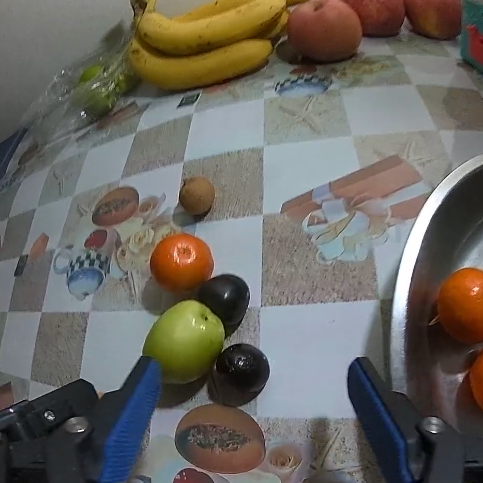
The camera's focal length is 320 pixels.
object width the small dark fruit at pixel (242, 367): 3 centimeters
